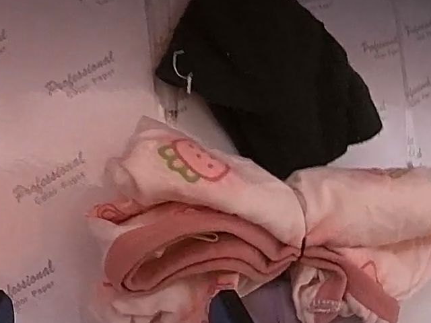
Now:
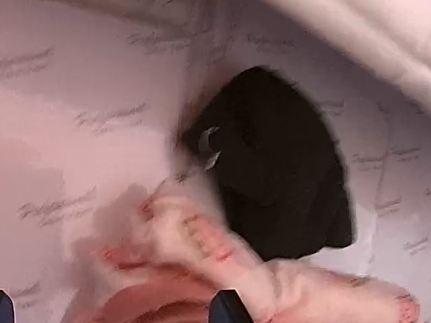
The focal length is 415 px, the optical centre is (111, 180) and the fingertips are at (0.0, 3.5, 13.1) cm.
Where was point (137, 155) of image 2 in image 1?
[119, 105]
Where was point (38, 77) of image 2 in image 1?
out of view
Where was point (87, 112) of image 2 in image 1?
[56, 78]
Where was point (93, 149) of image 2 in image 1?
[72, 112]
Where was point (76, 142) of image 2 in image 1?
[53, 110]
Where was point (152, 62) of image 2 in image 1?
[108, 11]
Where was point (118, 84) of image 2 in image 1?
[79, 42]
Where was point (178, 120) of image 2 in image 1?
[151, 59]
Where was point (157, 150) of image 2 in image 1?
[139, 94]
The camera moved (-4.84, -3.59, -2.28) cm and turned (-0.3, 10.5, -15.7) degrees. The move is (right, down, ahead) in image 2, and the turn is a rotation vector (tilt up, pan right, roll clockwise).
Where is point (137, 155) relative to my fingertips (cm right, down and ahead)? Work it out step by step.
Match in image 1: (119, 105)
Lens distortion: small
Without the rotation = (119, 105) rotated by (0.3, -10.5, 15.7) degrees = (64, 97)
Shift in x = 64 - 137 = -73 px
Pixels from centre = 64 - 111 = -47 px
Depth = (focal length * move right - pixels from centre * move ahead) / shift = (415 * (-4.84) - (-47) * (-2.28)) / (-73) = (-2008.6 - 107.16) / (-73) = -2115.76 / (-73) = 29.0 cm
Right of the camera = (x - centre x) * depth / focal length = (137 - 111) * 29.0 / 415 = 1.8 cm
Down from the camera = (y - centre y) * depth / focal length = (155 - 180) * 29.0 / 415 = -1.7 cm
From the fingertips = (right, down, depth) - fingertips = (1.8, -1.7, 29.0) - (0.0, 3.5, 13.1) = (1.8, -5.2, 15.9) cm
If I closed now, would that point be between the fingertips? no
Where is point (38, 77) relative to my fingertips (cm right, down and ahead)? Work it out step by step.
Match in image 1: out of view, so can't triangulate
Estimated depth ≈ 27.2 cm
Right of the camera ≈ -5.0 cm
Down from the camera ≈ -7.0 cm
From the fingertips = (right, down, depth) - fingertips = (-5.0, -7.0, 27.2) - (0.0, 3.5, 13.1) = (-5.0, -10.5, 14.1) cm
If I closed now, would that point be between the fingertips? no
